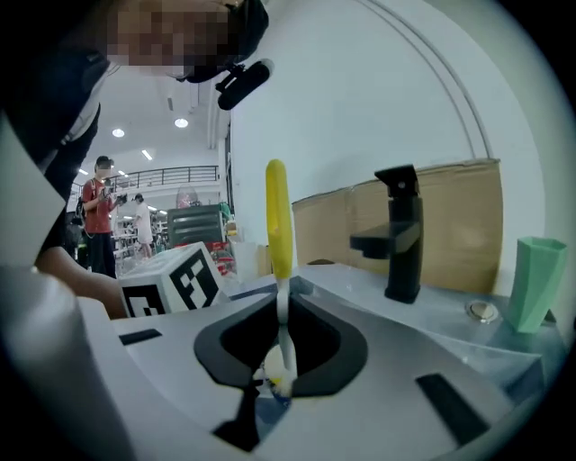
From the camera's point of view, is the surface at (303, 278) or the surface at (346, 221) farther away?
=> surface at (346, 221)
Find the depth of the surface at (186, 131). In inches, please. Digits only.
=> 156.9
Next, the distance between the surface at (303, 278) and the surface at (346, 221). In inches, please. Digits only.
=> 7.3
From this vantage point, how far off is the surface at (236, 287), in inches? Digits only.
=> 11.4
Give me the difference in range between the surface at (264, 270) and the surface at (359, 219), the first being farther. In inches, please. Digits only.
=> 26.7
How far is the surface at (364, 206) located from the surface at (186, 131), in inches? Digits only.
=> 265.7
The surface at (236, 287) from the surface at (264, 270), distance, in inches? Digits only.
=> 28.6
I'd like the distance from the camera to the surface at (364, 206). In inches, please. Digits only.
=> 11.6
